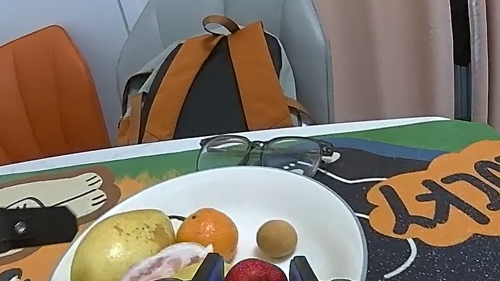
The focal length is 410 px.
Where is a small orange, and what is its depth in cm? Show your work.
Pixel: (205, 228)
Endpoints: (183, 220), (237, 242)
Size in pixels = sqrt((237 - 183)^2 + (242 - 220)^2) = 58 px
Physical size: about 3.9 cm
Distance from the camera = focal length * physical size / size in pixels = 410 * 3.9 / 58 = 27.6 cm
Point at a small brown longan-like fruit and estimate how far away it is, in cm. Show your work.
Pixel: (275, 237)
Endpoints: (263, 252), (291, 225)
Size in pixels = sqrt((291 - 263)^2 + (252 - 225)^2) = 39 px
Physical size: about 2.6 cm
Distance from the camera = focal length * physical size / size in pixels = 410 * 2.6 / 39 = 27.3 cm
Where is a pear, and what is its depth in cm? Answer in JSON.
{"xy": [122, 240], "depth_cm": 23.5}
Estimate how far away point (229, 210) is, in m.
0.306
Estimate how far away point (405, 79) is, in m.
1.444
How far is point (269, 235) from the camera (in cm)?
26.5
